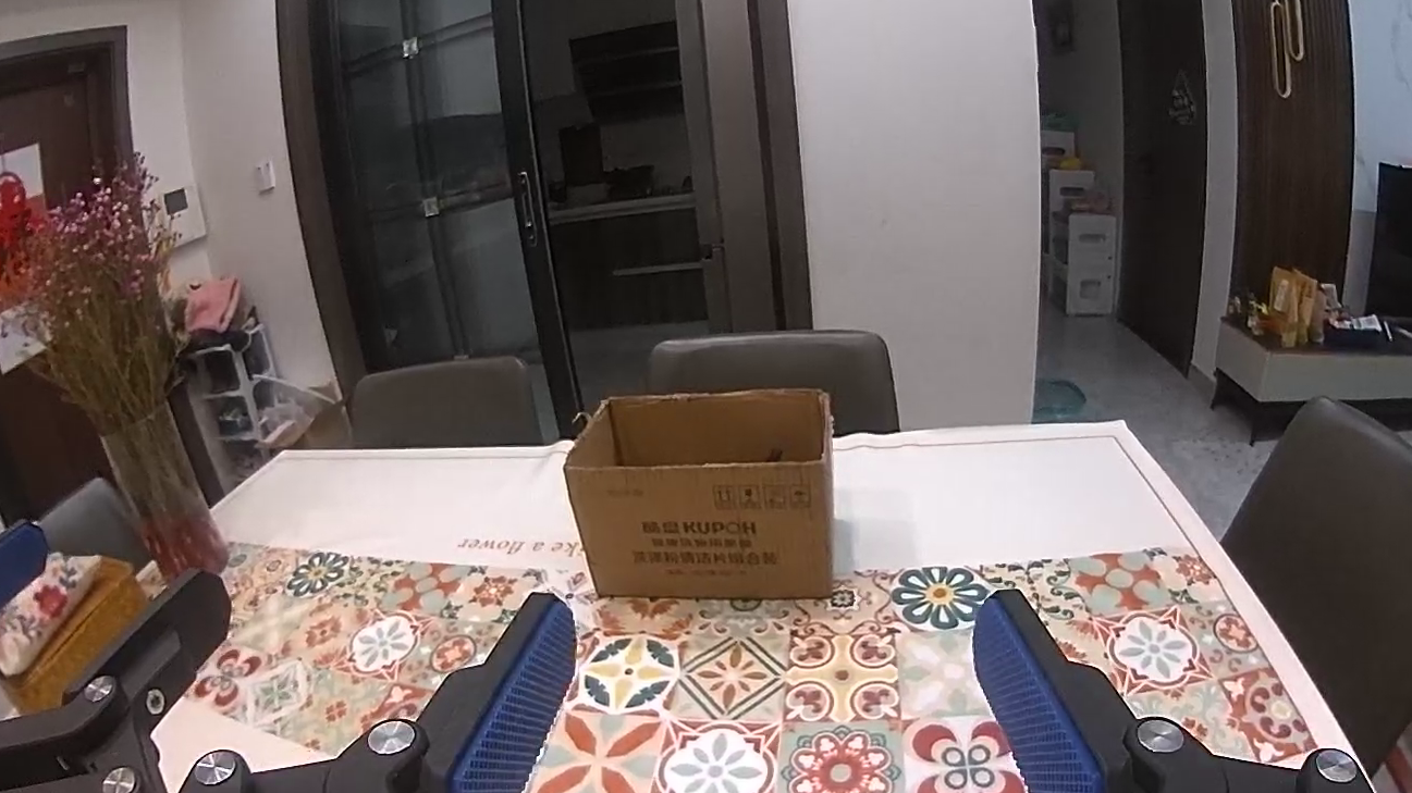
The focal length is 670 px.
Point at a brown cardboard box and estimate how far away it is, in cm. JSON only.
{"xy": [694, 494], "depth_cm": 56.2}
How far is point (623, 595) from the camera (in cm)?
63.0
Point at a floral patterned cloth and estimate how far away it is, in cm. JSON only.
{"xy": [845, 709], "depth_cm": 48.5}
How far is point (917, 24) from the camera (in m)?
1.352
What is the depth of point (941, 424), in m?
1.798
